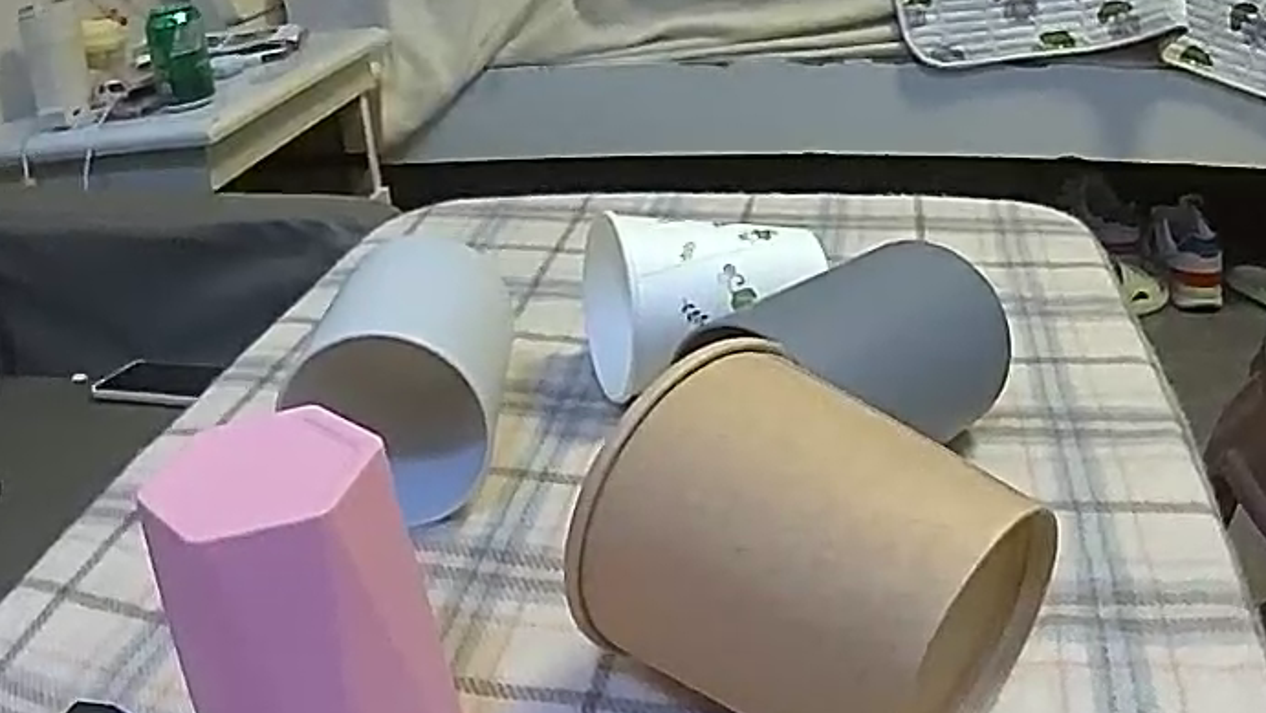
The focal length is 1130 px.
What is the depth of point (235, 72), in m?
1.261
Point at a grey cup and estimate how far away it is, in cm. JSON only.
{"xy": [904, 330], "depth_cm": 33.8}
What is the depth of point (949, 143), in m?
1.485
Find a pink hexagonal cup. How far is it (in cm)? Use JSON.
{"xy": [292, 587], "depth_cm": 20.8}
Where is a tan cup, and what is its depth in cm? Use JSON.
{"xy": [792, 554], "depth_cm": 23.3}
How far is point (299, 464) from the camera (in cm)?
22.2
